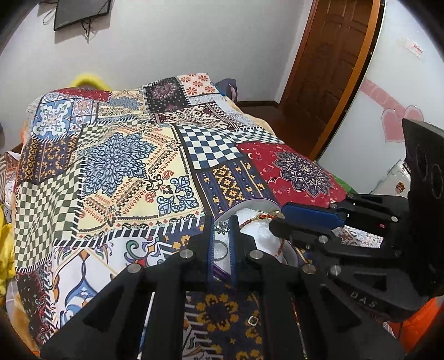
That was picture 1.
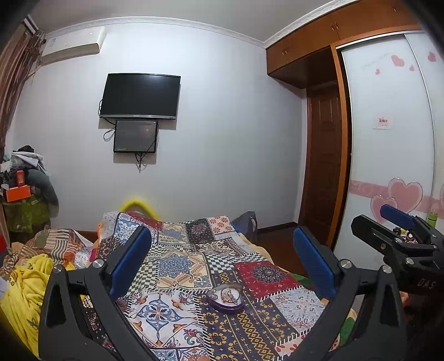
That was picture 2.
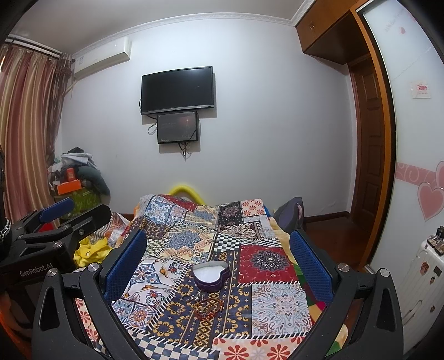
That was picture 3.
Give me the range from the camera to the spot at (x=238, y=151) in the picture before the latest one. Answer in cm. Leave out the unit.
178.2
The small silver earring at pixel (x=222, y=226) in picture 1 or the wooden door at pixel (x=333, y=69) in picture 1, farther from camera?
wooden door
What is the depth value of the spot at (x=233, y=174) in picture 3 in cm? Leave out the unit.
166.5
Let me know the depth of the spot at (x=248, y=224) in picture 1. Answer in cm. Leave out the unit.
17.5
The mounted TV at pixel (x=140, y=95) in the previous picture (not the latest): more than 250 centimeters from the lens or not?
no
